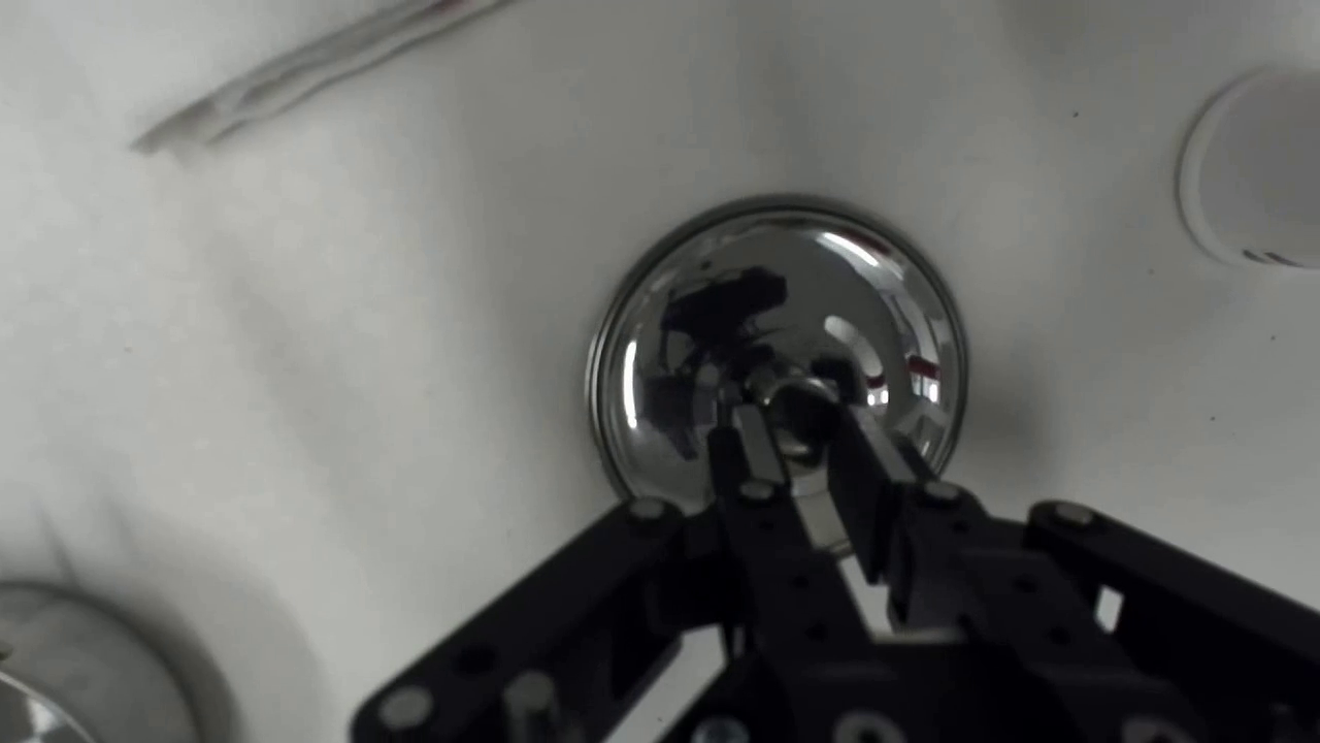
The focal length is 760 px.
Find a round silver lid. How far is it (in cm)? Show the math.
Position in the image: (786, 297)
Edges: (605, 320), (963, 406)
Span in the image = √((963 − 605)² + (406 − 320)²) = 368 px
True span ≈ 9.0 cm
Depth = focal length × true span ÷ span in the image = 760 × 9.0 ÷ 368 = 18.6 cm
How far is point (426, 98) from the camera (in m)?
0.168
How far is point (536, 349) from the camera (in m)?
0.182
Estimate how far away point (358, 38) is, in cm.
15.9
